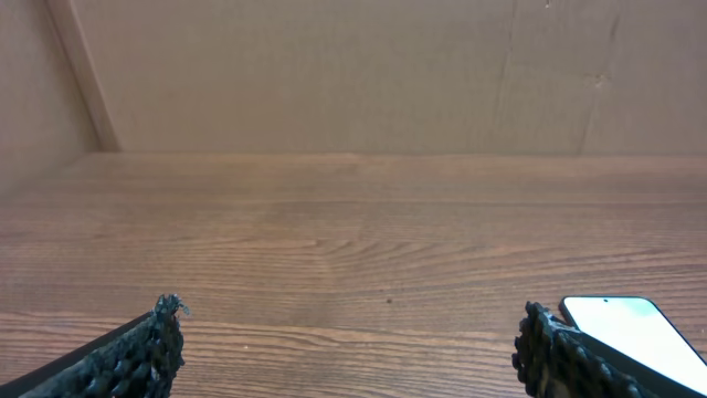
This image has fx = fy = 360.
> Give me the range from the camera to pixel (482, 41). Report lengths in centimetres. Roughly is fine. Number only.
53
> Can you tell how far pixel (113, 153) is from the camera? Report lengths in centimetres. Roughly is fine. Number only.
67
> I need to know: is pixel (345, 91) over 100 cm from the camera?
No
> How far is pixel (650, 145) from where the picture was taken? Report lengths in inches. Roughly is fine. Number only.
23
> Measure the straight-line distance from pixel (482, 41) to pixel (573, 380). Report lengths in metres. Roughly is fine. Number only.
0.55
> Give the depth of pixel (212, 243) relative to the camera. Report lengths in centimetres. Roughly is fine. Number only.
41
